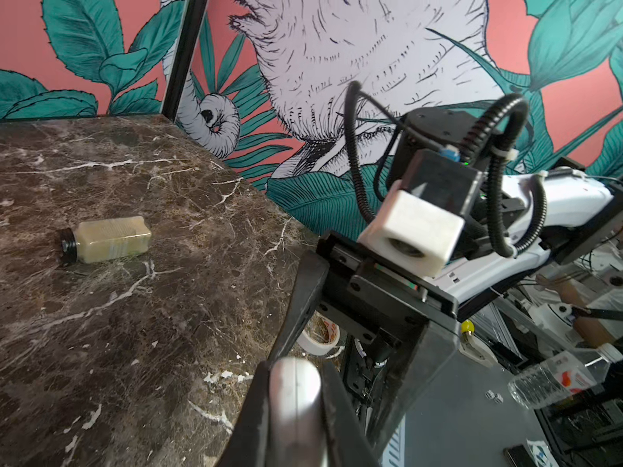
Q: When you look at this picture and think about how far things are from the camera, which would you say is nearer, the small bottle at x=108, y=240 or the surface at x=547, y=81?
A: small bottle at x=108, y=240
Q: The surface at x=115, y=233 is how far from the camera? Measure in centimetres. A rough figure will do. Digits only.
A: 35
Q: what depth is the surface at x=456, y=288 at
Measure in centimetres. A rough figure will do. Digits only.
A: 42
